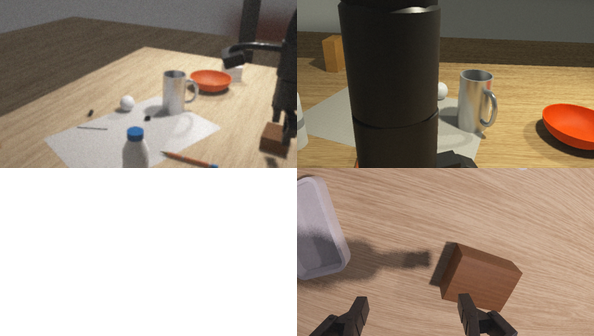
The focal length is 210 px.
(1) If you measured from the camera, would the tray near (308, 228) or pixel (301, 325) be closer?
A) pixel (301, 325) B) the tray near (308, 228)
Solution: B) the tray near (308, 228)
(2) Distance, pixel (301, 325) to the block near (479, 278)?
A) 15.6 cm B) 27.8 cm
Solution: B) 27.8 cm
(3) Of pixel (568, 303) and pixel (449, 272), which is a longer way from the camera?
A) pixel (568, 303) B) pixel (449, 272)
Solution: A) pixel (568, 303)
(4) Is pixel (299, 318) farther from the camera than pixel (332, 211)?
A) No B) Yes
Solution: B) Yes
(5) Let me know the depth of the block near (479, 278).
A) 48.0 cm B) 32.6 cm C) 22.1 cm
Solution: C) 22.1 cm
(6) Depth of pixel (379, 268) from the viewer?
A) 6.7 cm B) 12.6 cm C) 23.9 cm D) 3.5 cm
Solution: C) 23.9 cm
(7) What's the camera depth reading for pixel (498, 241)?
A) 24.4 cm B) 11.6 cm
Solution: A) 24.4 cm
